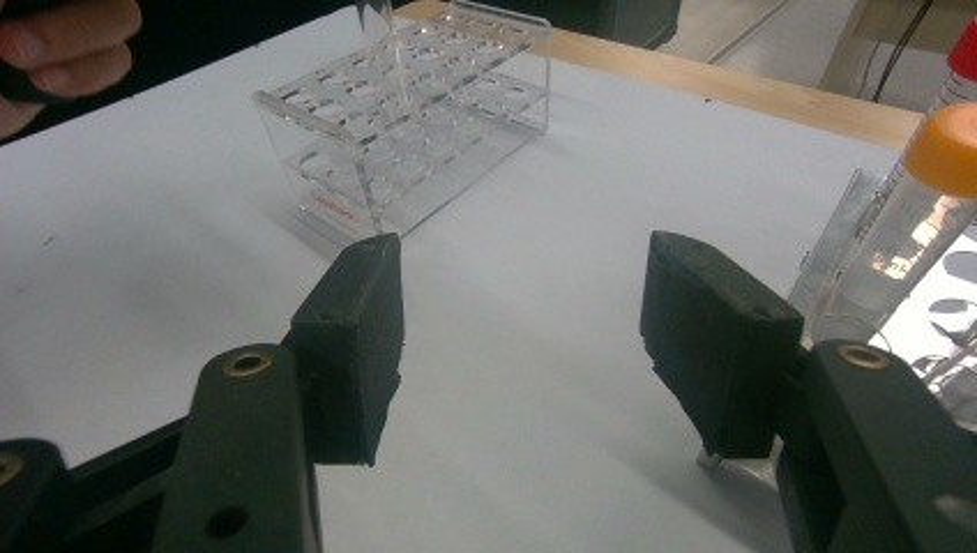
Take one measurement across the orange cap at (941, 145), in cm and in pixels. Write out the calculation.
True size ≈ 1.8 cm
Edge pixels: (941, 109), (941, 190)
Size in pixels = 190 - 109 = 81 px
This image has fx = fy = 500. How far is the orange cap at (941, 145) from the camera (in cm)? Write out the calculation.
Depth = focal length * true size / size in pixels = 500 * 1.8 / 81 = 11.1 cm
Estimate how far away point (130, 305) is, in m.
0.258
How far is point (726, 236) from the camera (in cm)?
26.7
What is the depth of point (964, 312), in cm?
13.5
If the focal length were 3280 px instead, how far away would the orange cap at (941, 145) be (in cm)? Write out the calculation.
Depth = focal length * true size / size in pixels = 3280 * 1.8 / 81 = 72.9 cm
